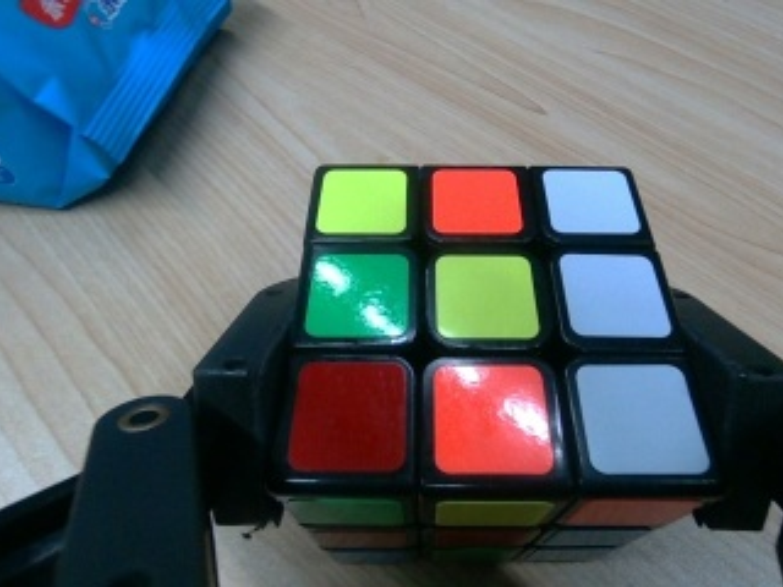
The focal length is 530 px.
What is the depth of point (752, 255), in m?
0.154
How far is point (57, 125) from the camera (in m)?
0.139
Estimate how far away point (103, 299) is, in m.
0.142
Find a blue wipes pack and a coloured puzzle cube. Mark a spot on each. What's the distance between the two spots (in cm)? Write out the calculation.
Blue wipes pack: pixel (40, 79), depth ≈ 12.6 cm
Coloured puzzle cube: pixel (493, 439), depth ≈ 6.7 cm
Offset across the image ≈ 12.1 cm
Depth offset = 12.6 − 6.7 = 5.9 cm
Distance = √(offset across the image² + depth offset²) = √(12.1² + 5.9²) = 13.5 cm
